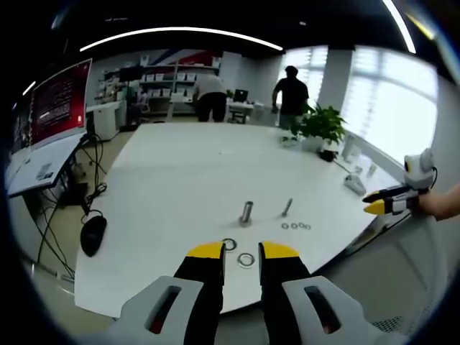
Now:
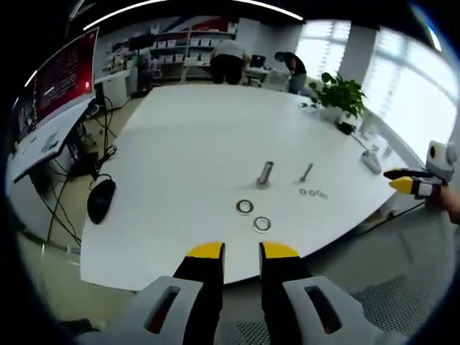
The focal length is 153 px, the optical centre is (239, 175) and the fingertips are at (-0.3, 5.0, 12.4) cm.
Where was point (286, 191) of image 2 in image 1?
[268, 227]
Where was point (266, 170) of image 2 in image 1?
[246, 209]
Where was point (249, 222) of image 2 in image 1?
[233, 259]
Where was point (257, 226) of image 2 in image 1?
[241, 262]
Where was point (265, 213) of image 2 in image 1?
[248, 249]
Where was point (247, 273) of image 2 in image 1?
[241, 303]
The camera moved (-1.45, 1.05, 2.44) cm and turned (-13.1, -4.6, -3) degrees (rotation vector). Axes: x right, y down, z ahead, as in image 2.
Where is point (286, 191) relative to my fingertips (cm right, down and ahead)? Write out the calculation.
In image 1: (268, 227)
Lens distortion: small
With the camera's turn undone = (268, 227) rotated by (13.1, 4.6, 3) degrees = (277, 192)
Shift in x = 277 − 286 = -9 px, too small to triangulate
Depth ≈ 35.8 cm
Right of the camera ≈ 11.3 cm
Down from the camera ≈ 3.8 cm
From the fingertips = (right, down, depth) − fingertips = (11.3, 3.8, 35.8) − (-0.3, 5.0, 12.4) = (11.6, -1.2, 23.4) cm
Between the fingers? no
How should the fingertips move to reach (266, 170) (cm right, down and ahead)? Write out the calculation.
In image 1: (246, 209)
Lens distortion: small
With the camera's turn undone = (246, 209) rotated by (13.1, 4.6, 3) degrees = (257, 174)
Shift in x = 257 − 266 = -9 px, too small to triangulate
Depth ≈ 31.9 cm
Right of the camera = (x − centre x) × depth ÷ focal length = (266 − 239) × 31.9 ÷ 153 = 5.6 cm
Down from the camera = (y − centre y) × depth ÷ focal length = (170 − 175) × 31.9 ÷ 153 = -1.0 cm
From the fingertips = (right, down, depth) − fingertips = (5.6, -1.0, 31.9) − (-0.3, 5.0, 12.4) = (5.9, -6.0, 19.5) cm
Between the fingers? no
